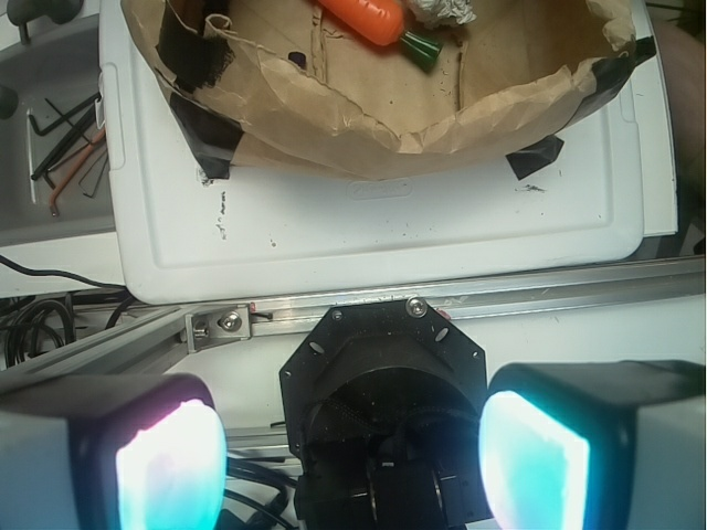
Question: Say the depth of the spot at pixel (x=344, y=51). Report lengths in inches.
Answer: 10.5

Question: Say the depth of the spot at pixel (x=222, y=286). Report lengths in inches.
Answer: 11.0

Question: Say the depth of the aluminium rail at pixel (x=464, y=298). Report lengths in inches.
Answer: 11.0

Question: Say the depth of the spot at pixel (x=487, y=331). Report lengths in inches.
Answer: 11.1

Question: Say the depth of the spot at pixel (x=284, y=183). Report lengths in inches.
Answer: 10.9

Question: Say the depth of the spot at pixel (x=621, y=267). Report lengths in inches.
Answer: 10.9

